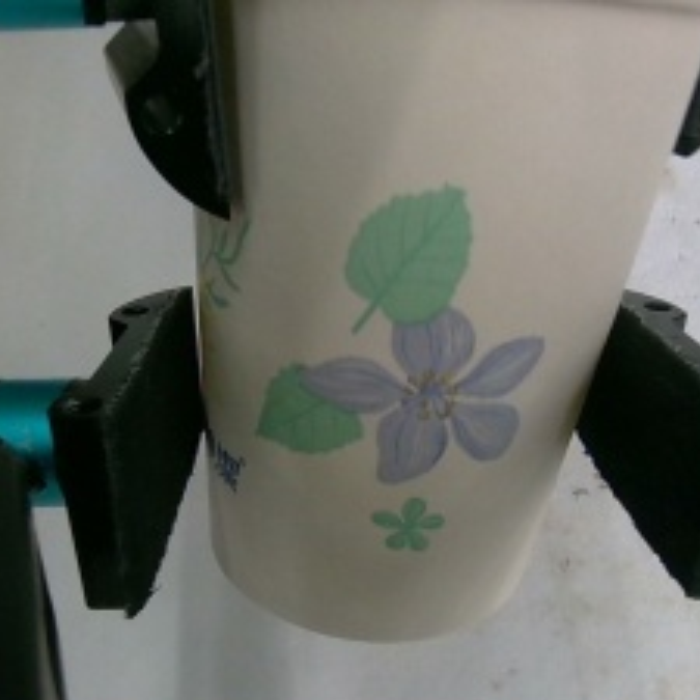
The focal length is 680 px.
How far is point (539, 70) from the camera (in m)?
0.063
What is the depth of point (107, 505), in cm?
7.0
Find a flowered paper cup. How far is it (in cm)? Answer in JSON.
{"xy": [462, 122], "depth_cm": 6.5}
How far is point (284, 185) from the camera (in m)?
0.071
